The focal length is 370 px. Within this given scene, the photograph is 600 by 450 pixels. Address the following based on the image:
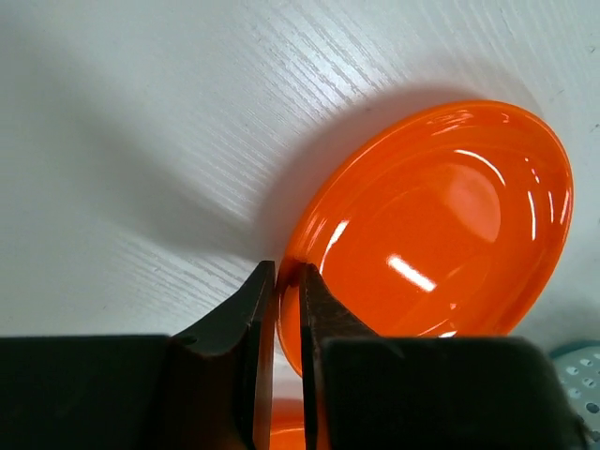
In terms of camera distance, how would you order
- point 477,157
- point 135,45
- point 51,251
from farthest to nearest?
point 477,157 > point 51,251 > point 135,45

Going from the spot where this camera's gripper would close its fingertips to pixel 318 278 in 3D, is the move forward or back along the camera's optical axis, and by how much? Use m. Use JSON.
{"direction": "back", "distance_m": 0.029}

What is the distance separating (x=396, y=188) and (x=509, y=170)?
2.17 inches

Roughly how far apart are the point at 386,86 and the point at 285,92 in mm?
39

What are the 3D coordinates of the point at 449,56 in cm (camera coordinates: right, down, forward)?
(5.6, -6.6, 13.8)

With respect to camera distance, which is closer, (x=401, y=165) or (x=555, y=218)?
(x=401, y=165)

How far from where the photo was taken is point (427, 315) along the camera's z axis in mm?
191

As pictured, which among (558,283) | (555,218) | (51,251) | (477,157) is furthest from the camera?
(558,283)

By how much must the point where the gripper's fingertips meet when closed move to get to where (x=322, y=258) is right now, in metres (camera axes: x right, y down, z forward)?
(0.014, -0.005, 0.004)

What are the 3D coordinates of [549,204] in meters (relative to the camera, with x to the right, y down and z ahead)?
(0.119, -0.012, 0.174)

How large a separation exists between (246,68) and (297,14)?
0.024 meters

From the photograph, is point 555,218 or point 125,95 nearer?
point 125,95

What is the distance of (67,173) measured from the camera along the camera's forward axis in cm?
11.8

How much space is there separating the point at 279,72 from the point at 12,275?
0.383 feet

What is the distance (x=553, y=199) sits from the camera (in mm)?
173

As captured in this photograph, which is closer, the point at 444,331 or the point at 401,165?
the point at 401,165

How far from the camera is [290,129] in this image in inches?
5.22

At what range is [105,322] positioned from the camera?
14.6 centimetres

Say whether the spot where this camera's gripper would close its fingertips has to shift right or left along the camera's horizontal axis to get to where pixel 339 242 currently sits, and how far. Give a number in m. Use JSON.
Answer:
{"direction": "right", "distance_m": 0.021}

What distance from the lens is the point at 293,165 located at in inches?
5.49

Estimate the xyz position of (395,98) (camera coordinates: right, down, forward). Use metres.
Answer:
(0.035, -0.050, 0.139)

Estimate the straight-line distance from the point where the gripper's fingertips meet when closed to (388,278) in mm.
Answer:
50

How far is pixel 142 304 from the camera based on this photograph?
14.8cm

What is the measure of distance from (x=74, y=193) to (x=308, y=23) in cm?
9.5

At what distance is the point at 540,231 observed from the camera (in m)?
0.180

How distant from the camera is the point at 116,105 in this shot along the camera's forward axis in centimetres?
11.3

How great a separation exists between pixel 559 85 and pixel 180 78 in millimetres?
158
